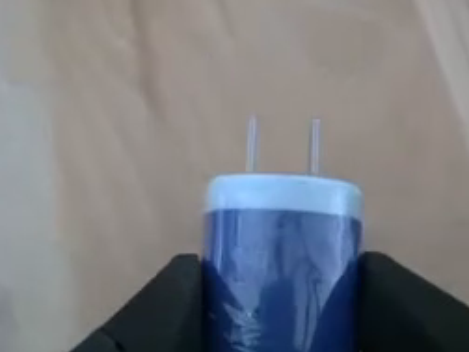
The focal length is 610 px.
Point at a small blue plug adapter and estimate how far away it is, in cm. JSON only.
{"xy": [283, 276], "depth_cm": 9.4}
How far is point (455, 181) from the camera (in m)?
0.134
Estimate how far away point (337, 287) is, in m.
0.096
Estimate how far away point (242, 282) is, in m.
0.095
